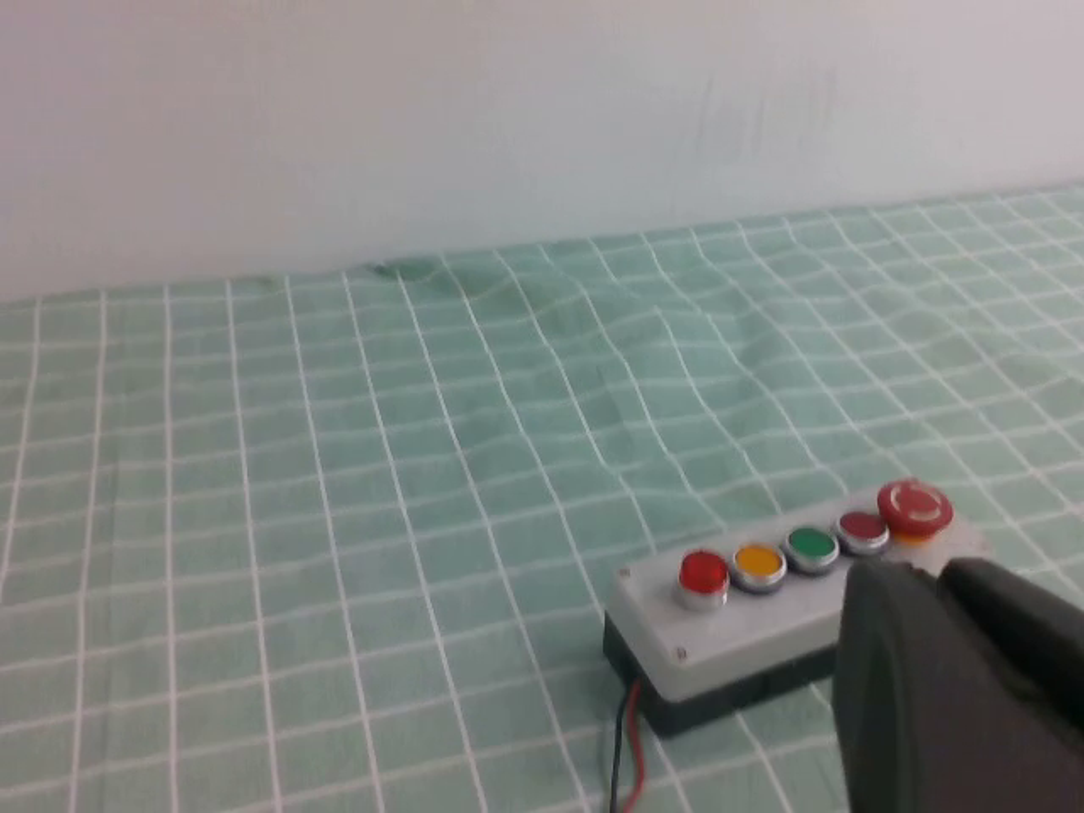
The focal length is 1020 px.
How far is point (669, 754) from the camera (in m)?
0.523
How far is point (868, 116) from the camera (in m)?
0.922
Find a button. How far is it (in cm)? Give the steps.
Position in the image: (757, 563)
Edge pixels: (734, 568), (786, 568)
Size in pixels = 786 - 734 = 52 px
True size ≈ 2.6 cm
Distance = focal length × true size / size in pixels = 1020 × 2.6 / 52 = 51.0 cm
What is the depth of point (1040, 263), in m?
0.898
